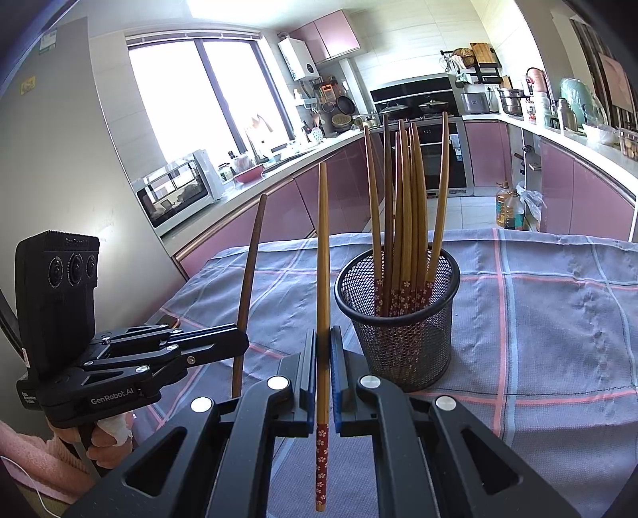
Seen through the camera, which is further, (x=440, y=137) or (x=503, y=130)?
(x=440, y=137)

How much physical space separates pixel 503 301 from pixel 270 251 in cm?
41.9

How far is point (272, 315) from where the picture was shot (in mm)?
334

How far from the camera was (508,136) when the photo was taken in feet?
4.141

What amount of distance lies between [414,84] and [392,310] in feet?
8.903

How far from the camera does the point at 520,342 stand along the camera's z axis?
0.165m

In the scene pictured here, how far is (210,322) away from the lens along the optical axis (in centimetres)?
37.3

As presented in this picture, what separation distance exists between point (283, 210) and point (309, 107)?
1.705m

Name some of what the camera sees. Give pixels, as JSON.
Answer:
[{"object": "phone", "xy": [167, 320]}]

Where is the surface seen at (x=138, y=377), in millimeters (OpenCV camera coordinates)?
(-89, 50, 87)

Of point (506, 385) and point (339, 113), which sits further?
point (339, 113)

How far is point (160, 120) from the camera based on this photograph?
3.460 feet

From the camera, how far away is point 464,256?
28.3cm

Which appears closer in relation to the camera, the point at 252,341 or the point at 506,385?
the point at 506,385

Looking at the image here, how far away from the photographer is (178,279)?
60.6 cm

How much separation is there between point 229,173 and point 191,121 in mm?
510

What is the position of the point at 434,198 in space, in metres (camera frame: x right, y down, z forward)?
(1.111, -0.759, 2.133)

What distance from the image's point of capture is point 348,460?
151 mm
